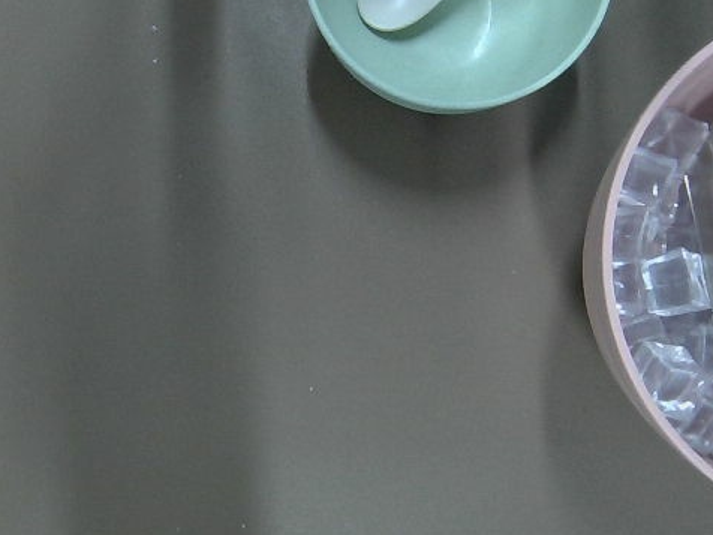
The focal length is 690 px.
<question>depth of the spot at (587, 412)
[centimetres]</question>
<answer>The depth of the spot at (587, 412) is 34.8 centimetres.</answer>
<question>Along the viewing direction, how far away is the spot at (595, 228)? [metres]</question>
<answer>The camera sees the spot at (595, 228) at a depth of 0.282 metres.</answer>
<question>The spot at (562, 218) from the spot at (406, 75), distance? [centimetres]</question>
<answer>The Euclidean distance from the spot at (562, 218) to the spot at (406, 75) measures 10.5 centimetres.</answer>
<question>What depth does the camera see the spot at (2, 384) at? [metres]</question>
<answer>The z-distance from the camera to the spot at (2, 384) is 0.331 metres.</answer>
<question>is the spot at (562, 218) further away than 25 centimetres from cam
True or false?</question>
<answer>True</answer>
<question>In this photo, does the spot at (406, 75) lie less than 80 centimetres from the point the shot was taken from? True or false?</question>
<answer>True</answer>
